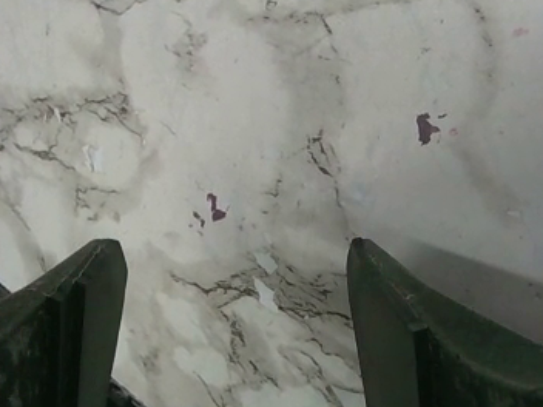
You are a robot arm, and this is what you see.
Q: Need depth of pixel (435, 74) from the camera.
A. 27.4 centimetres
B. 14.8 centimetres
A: B. 14.8 centimetres
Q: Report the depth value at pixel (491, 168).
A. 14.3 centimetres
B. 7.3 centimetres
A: A. 14.3 centimetres
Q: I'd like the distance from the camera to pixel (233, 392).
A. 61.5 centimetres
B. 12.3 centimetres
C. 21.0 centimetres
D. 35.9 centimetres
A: C. 21.0 centimetres
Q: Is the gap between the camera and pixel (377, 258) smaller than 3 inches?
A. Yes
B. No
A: B. No
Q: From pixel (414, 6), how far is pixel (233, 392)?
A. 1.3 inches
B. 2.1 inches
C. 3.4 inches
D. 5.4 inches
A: D. 5.4 inches
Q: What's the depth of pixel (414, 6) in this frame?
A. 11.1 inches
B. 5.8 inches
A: B. 5.8 inches
